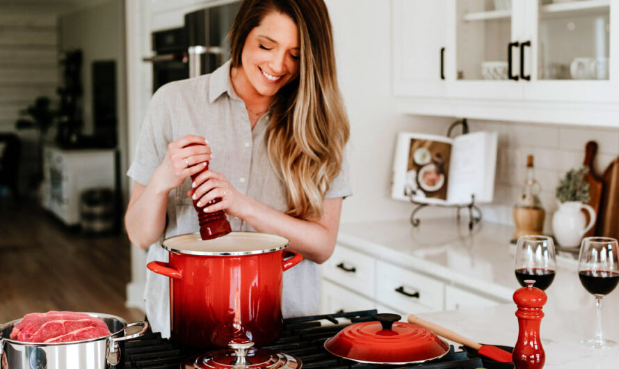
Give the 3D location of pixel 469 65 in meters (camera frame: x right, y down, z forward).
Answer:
(0.62, -0.46, 2.86)

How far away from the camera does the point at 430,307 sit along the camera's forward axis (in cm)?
258

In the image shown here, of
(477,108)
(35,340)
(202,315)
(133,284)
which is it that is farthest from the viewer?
(133,284)

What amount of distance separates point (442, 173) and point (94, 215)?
508 centimetres

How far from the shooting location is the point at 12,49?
35.9ft

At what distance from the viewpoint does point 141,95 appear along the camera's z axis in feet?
15.6

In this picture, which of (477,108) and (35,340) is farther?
(477,108)

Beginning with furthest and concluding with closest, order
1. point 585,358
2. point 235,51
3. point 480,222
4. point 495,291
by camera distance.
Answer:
point 480,222 → point 495,291 → point 235,51 → point 585,358

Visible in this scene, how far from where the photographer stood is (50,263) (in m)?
6.35

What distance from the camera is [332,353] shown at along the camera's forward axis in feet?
3.84

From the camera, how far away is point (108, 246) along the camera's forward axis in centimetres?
715

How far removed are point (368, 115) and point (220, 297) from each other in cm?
220

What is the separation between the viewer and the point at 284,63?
1621mm

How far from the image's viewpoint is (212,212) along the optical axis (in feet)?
4.26

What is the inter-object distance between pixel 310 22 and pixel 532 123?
5.70ft

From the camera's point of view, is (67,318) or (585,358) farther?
(585,358)

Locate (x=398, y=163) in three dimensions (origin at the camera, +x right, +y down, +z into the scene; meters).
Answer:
(0.40, -0.09, 3.27)

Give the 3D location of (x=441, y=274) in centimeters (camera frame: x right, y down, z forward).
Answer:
(45, 31, 250)

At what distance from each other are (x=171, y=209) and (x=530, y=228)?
1.58m

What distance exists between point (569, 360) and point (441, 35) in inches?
73.1

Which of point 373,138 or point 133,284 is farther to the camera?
point 133,284

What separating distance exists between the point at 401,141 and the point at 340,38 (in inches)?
20.7

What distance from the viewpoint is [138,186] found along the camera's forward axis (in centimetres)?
173
